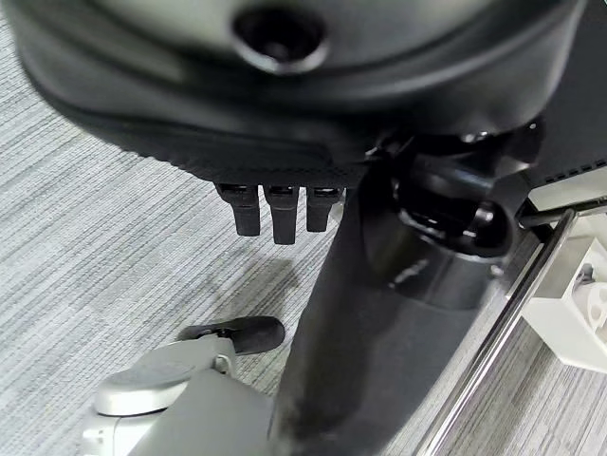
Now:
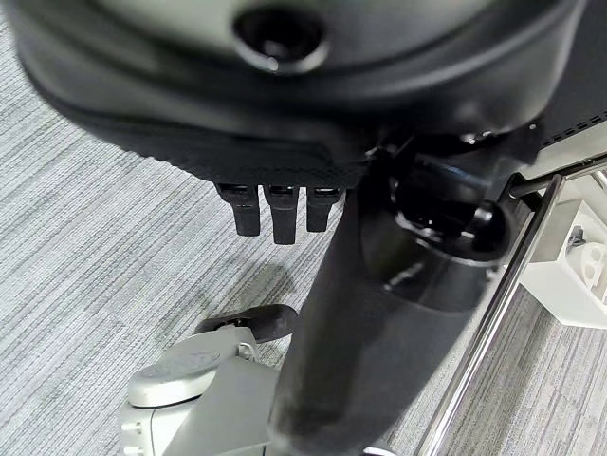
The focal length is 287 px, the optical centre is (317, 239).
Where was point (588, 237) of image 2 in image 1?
[598, 277]
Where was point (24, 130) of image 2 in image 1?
[28, 119]
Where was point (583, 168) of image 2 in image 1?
[598, 206]
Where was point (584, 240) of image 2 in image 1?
[593, 279]
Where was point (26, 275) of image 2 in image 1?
[15, 265]
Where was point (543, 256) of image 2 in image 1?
[549, 291]
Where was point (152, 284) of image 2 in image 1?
[139, 285]
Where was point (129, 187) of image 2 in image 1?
[127, 185]
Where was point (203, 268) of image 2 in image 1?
[193, 273]
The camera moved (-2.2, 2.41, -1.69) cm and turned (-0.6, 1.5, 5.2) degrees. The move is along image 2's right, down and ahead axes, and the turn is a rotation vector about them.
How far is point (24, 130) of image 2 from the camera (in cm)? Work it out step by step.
Same point in image 1: (28, 119)
Lens distortion: small
With the camera's turn undone = (28, 119) rotated by (0.6, -1.5, -5.2) degrees = (1, 140)
Shift in x = 1 − 24 = -23 px
Pixels from centre = 1 − 317 = -316 px
Depth = (focal length × move right − pixels from centre × move ahead) / shift = (287 × (-2.2) − (-316) × (-1.69)) / (-23) = (-631.4 − 534.04) / (-23) = -1165.44 / (-23) = 50.7 cm
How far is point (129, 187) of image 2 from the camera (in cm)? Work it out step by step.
Same point in image 1: (127, 185)
Lens distortion: small
With the camera's turn undone = (127, 185) rotated by (0.6, -1.5, -5.2) degrees = (111, 199)
Shift in x = 111 − 129 = -18 px
Pixels from centre = 111 − 317 = -206 px
Depth = (focal length × move right − pixels from centre × move ahead) / shift = (287 × (-2.2) − (-206) × (-1.69)) / (-18) = (-631.4 − 348.14) / (-18) = -979.54 / (-18) = 54.4 cm
